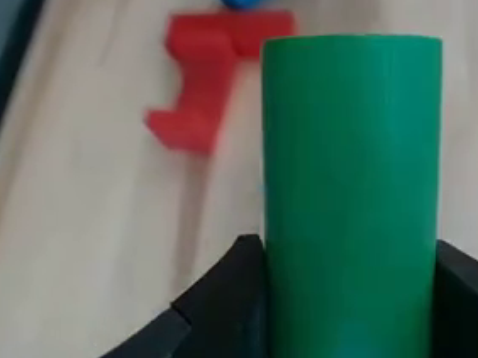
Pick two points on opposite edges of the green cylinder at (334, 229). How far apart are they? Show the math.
Real size ≈ 2.7 cm
Edges: (266, 229), (434, 229)
Size in the image = 434 - 266 = 168 px
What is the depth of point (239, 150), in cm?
29.8
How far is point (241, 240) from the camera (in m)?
0.104
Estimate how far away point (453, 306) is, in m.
0.084
